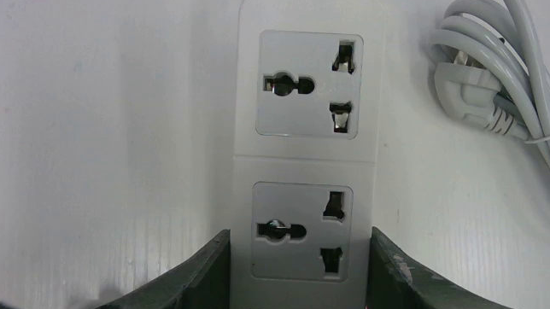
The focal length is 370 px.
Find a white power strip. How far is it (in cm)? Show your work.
Position in the image: (310, 30)
Endpoints: (233, 189), (372, 195)
Apparent size = sqrt((372 - 233)^2 + (195 - 189)^2) = 139 px
Physical size ≈ 4.6 cm
Depth = focal length * physical size / apparent size = 370 * 4.6 / 139 = 12.2 cm
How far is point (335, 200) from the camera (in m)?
0.125
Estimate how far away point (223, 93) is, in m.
0.194
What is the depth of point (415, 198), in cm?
20.8
